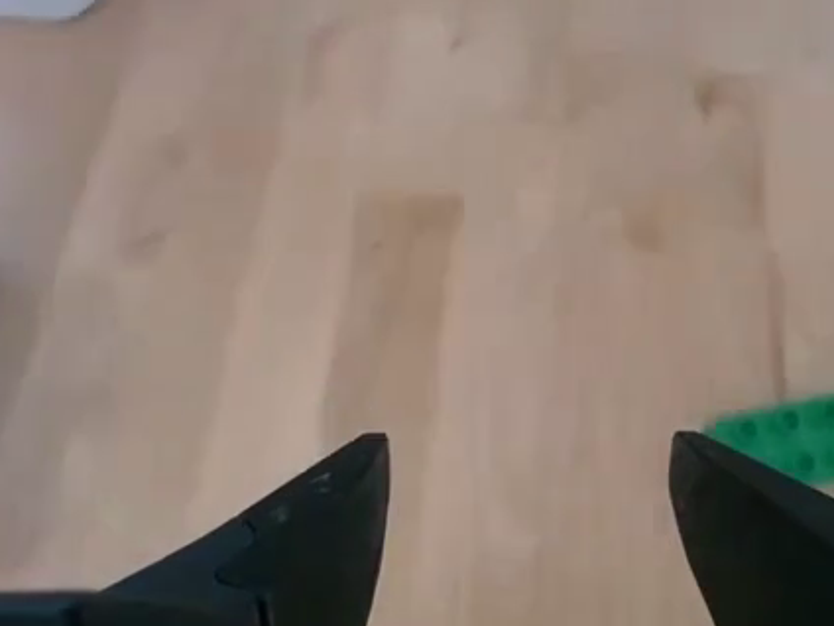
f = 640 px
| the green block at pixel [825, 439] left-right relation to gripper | right |
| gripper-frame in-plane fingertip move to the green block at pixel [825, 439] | right by 119 millimetres and down by 50 millimetres |
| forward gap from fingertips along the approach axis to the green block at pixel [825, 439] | 110 millimetres |
